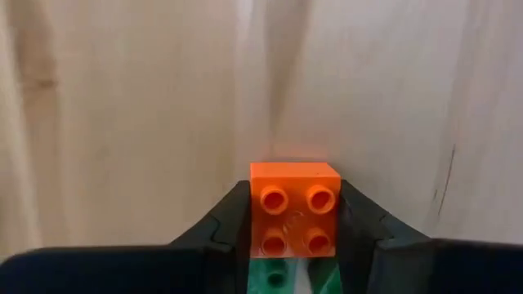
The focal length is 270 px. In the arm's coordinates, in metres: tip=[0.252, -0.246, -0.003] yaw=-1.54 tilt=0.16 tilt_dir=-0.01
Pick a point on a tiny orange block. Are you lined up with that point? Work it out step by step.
Tiny orange block: at (295, 187)
Going straight down, the gripper lands at: (287, 195)
Offset right in the image ≈ 0.001 m
Offset up in the image ≈ 0.008 m
Image right, in the arm's axes = (cos(yaw), sin(yaw)) = (cos(-1.54), sin(-1.54)) = (0.031, -1.000)
Image up, in the arm's axes = (-sin(yaw), cos(yaw)) = (1.000, 0.031)
Move = offset right × image right + offset up × image up = 0.001 × (0.031, -1.000) + 0.008 × (1.000, 0.031) = (0.008, -0.001) m
Target = tip + move = (0.252, -0.246) + (0.008, -0.001) = (0.260, -0.247) m
Length of the move = √(0.008² + (-0.001)²) = 0.008 m
Lined up (within 0.02 m)? 0.008 < 0.02, so yes
